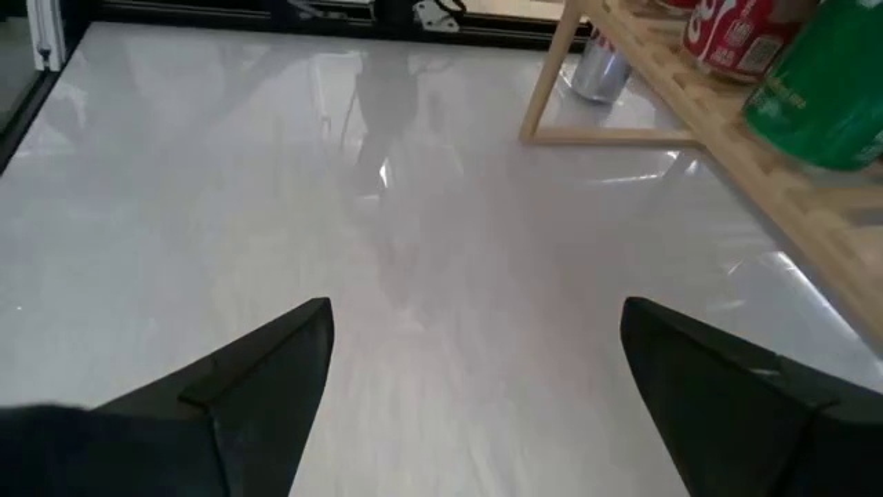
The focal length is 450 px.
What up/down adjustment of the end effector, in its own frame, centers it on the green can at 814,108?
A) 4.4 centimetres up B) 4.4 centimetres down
A) 4.4 centimetres up
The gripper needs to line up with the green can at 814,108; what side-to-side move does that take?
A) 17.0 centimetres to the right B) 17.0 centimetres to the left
A) 17.0 centimetres to the right
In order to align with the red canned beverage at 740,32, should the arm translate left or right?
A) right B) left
A) right
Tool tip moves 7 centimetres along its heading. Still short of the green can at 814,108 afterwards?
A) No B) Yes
B) Yes
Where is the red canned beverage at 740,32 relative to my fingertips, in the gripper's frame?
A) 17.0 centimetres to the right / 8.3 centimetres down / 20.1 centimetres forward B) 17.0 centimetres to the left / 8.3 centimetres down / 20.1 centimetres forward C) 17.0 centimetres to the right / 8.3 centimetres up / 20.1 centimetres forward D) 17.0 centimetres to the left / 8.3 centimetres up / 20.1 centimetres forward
C) 17.0 centimetres to the right / 8.3 centimetres up / 20.1 centimetres forward
